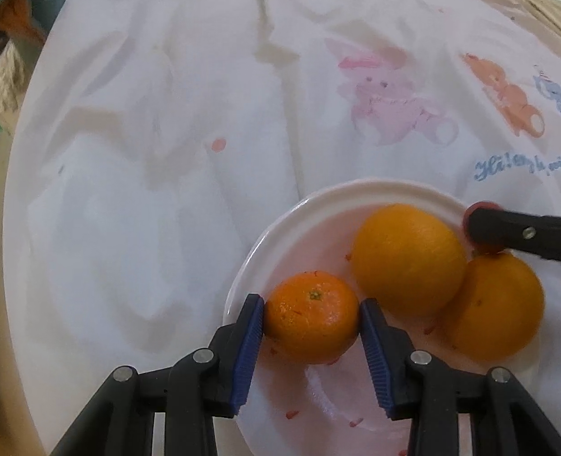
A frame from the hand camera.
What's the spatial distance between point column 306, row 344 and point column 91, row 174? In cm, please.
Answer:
approx. 18.7 centimeters
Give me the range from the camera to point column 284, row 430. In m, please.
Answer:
approx. 0.110 meters
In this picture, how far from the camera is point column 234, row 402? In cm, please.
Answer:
approx. 6.4 centimeters
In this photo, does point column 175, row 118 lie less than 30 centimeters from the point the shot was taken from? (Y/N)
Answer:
Y
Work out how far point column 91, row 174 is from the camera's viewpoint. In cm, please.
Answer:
approx. 17.0 centimeters
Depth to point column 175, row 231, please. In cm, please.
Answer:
approx. 15.8 centimeters
